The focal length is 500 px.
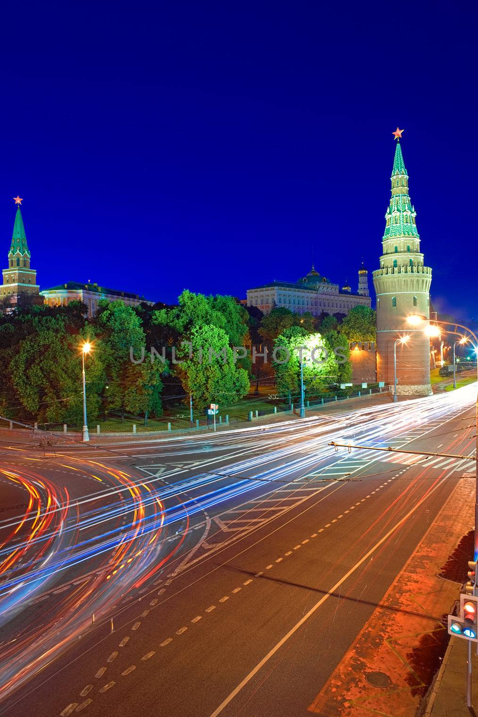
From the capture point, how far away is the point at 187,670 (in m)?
10.4

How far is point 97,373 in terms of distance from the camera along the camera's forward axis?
4402 cm

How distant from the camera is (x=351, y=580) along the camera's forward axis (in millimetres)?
14317

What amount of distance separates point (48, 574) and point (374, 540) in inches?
417

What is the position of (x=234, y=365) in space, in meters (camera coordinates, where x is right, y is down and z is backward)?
(-0.45, 0.67, -49.92)

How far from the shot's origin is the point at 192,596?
13459mm

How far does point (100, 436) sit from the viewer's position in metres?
41.5

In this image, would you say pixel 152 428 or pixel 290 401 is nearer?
pixel 152 428

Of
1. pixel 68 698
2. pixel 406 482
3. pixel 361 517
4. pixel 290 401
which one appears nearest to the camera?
pixel 68 698

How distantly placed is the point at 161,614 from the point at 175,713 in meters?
3.45

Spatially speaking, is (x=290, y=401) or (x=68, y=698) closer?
(x=68, y=698)

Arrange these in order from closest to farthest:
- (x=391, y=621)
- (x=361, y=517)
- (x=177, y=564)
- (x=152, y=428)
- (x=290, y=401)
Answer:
(x=391, y=621)
(x=177, y=564)
(x=361, y=517)
(x=152, y=428)
(x=290, y=401)

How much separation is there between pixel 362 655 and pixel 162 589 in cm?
560

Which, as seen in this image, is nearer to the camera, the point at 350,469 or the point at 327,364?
the point at 350,469

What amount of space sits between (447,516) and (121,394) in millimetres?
32375

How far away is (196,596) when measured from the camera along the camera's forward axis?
13428 mm

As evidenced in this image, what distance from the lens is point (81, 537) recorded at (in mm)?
18062

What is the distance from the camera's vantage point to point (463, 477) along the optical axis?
87.1ft

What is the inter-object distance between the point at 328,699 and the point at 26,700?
574 centimetres

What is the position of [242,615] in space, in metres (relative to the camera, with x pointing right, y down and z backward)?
(0.09, 6.36, -12.47)

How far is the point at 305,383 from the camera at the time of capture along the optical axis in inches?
2229

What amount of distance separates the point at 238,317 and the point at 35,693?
182 ft

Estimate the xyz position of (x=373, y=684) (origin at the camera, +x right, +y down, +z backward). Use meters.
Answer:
(2.65, 6.44, -9.99)
